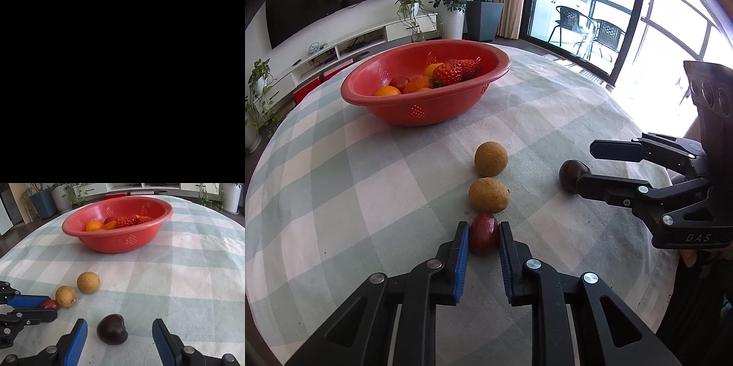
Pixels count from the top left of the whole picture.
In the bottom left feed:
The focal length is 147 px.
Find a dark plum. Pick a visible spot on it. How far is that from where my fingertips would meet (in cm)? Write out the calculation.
Where the fingertips would meet: at (119, 325), depth ≈ 12.9 cm
Dark plum: at (112, 329), depth ≈ 12.6 cm
Forward = object depth - fingertip depth = 12.6 - 12.9 = -0.3 cm
Right of the fingertips ≈ -0.6 cm
Down from the fingertips ≈ 0.3 cm
Total distance = √(forward² + right² + down²) = √((-0.3)² + (-0.6)² + 0.3²) = 0.7 cm
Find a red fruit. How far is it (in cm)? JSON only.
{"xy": [51, 304], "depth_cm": 16.8}
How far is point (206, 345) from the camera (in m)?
0.114
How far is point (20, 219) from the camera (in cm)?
248.8
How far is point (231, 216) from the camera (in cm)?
130.0
